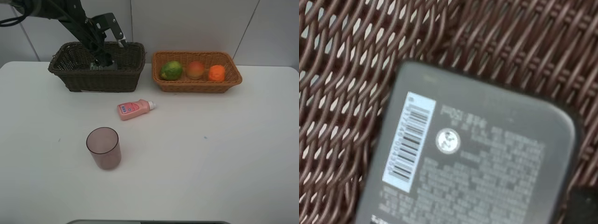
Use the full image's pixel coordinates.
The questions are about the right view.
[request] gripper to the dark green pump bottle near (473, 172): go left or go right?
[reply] right
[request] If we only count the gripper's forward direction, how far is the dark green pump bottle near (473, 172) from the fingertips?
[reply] 3.5 centimetres
